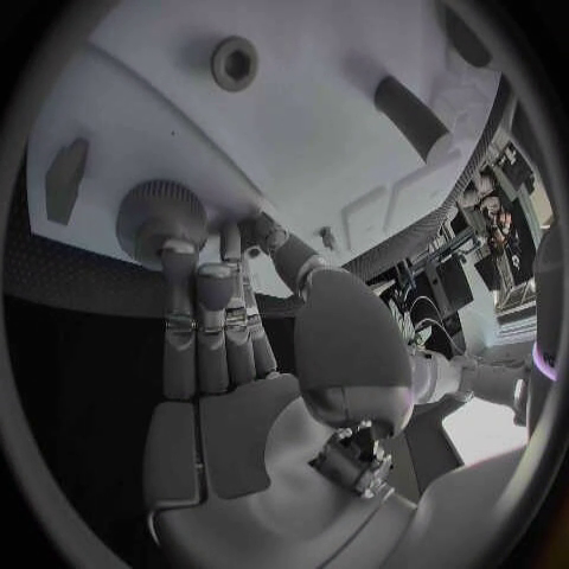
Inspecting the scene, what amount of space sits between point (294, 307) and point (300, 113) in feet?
1.53

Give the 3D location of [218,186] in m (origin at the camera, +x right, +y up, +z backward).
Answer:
(-0.037, 0.047, -0.086)

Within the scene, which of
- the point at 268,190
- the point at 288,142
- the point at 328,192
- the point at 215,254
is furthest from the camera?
the point at 215,254

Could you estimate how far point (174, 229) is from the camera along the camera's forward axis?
0.08 metres

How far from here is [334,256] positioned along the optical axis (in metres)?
0.24

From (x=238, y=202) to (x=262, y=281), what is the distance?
0.14 metres

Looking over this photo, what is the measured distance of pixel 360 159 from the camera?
0.294 feet

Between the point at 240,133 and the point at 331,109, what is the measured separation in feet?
0.14

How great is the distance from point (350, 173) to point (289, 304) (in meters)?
0.36

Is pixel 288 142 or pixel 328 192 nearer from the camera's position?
pixel 288 142

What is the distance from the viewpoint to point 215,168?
0.07 m

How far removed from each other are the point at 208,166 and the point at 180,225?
0.099ft

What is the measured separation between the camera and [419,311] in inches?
38.16

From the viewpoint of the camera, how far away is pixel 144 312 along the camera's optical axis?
0.18 m

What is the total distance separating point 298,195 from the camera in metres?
0.10

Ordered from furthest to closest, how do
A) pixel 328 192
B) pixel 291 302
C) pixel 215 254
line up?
pixel 291 302
pixel 215 254
pixel 328 192

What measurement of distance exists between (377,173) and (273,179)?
0.306 feet

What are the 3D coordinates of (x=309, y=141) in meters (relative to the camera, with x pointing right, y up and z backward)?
(0.015, 0.058, -0.069)

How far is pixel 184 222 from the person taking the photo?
0.258 feet

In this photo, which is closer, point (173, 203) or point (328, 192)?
point (173, 203)

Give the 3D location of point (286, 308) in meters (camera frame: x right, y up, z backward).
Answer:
(0.019, -0.061, -0.489)

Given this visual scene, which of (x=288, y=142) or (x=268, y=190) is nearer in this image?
(x=288, y=142)

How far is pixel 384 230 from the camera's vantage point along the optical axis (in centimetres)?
22.4
